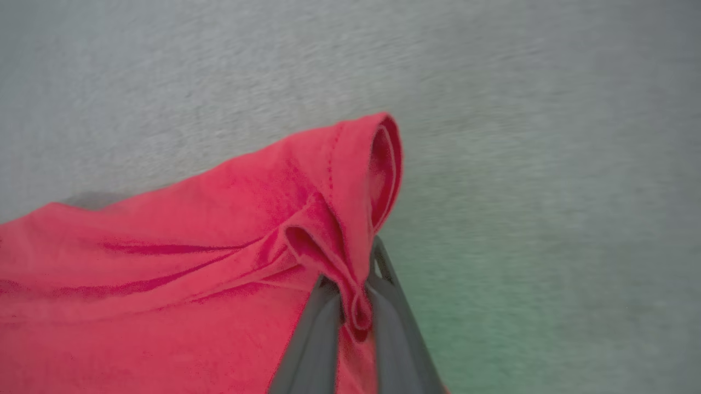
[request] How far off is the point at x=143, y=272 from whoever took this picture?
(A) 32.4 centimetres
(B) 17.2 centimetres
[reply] B
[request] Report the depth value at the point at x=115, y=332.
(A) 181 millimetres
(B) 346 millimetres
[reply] A
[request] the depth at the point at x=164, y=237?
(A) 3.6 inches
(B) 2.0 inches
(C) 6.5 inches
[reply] C
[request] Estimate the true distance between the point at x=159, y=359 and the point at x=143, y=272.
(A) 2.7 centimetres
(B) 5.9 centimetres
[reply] B
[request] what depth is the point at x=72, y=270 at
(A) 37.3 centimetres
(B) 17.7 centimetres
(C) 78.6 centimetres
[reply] B
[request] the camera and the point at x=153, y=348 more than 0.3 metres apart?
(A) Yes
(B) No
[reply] B
